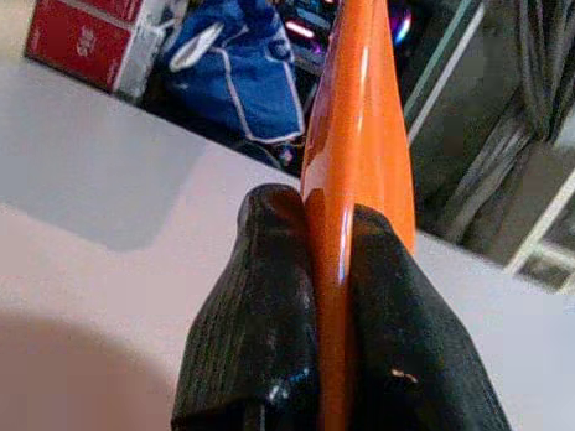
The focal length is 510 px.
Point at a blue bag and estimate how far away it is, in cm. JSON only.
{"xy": [228, 61], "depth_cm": 83.6}
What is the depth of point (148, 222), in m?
0.46
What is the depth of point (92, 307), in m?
0.33
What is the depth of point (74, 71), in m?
0.77
